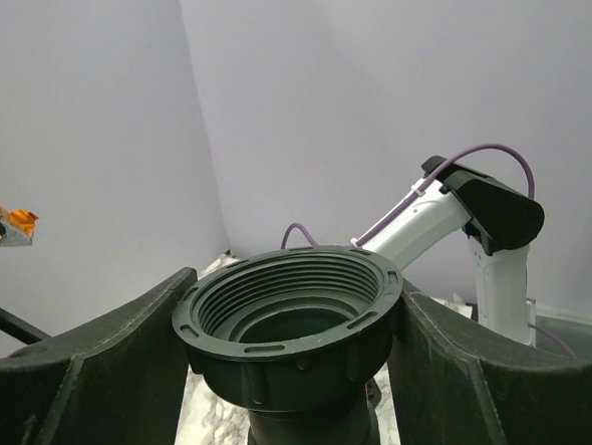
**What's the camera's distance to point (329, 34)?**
805 mm

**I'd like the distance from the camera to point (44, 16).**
684 mm

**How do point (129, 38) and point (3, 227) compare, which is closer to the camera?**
point (3, 227)

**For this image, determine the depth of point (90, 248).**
818 mm

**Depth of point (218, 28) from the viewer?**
917 mm

